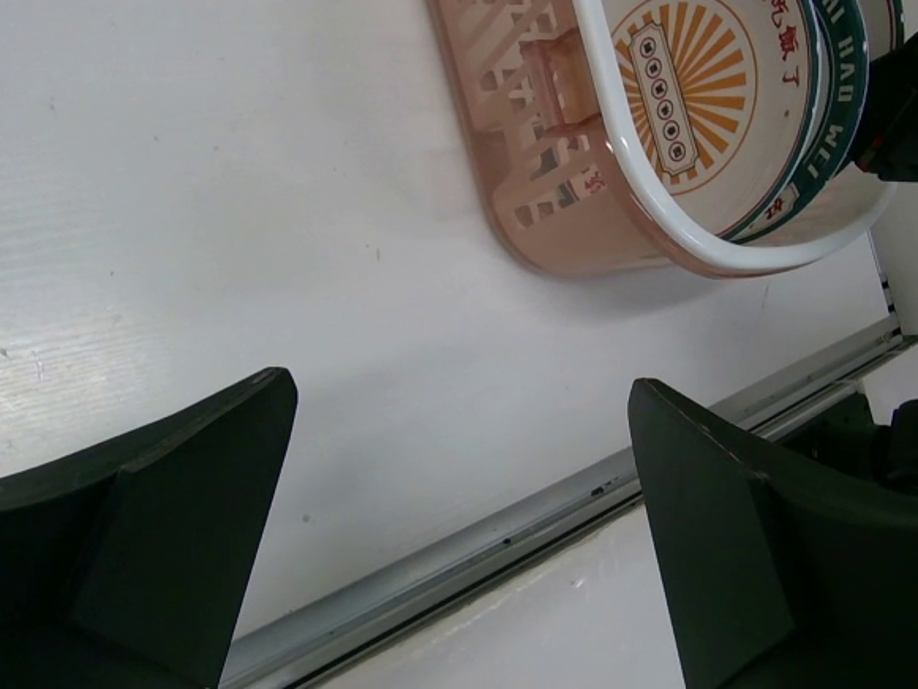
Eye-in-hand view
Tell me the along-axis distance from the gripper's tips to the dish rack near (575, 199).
18.3 centimeters
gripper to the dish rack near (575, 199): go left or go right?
right
